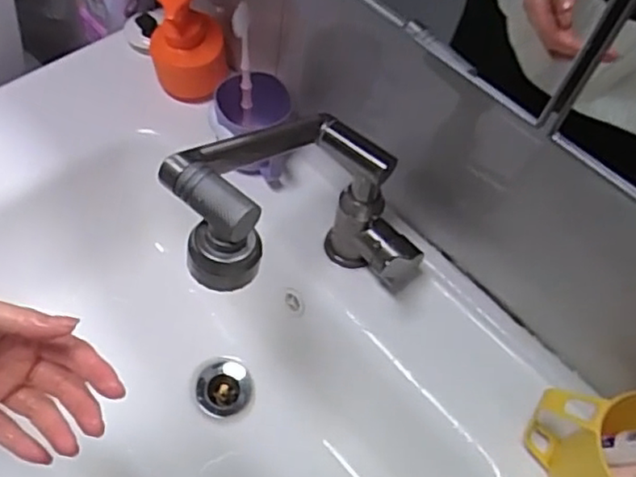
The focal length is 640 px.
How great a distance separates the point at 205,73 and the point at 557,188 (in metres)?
0.368

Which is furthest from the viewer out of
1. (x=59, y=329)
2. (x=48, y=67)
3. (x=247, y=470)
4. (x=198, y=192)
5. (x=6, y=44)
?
(x=6, y=44)

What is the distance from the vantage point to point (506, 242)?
62.0 cm

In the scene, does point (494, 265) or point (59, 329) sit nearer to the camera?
point (59, 329)

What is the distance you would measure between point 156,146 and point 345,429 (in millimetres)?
364

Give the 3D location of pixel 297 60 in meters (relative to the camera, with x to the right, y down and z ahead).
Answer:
(-0.024, -0.197, 0.709)

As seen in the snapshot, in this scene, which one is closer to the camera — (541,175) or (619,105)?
(541,175)

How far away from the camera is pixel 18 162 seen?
66.8 centimetres

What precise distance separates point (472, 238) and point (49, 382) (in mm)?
423

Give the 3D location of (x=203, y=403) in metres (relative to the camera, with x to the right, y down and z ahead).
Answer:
(-0.122, 0.174, 0.675)

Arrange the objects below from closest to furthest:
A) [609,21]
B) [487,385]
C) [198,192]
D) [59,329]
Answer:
[609,21], [59,329], [198,192], [487,385]

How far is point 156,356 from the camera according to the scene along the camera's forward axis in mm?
686

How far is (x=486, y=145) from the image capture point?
60.8 cm

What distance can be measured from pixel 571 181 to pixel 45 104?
545 mm

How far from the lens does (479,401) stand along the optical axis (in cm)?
57.1

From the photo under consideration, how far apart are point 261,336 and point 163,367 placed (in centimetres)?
11.3

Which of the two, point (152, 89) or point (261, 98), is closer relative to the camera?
point (261, 98)

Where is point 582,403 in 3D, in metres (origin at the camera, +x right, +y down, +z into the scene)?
(0.187, 0.117, 0.488)

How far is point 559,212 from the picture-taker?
58.1 cm

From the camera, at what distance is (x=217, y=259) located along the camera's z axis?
402mm

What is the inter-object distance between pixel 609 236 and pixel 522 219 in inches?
3.13

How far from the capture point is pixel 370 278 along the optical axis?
62.8cm

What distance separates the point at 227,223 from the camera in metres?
0.380
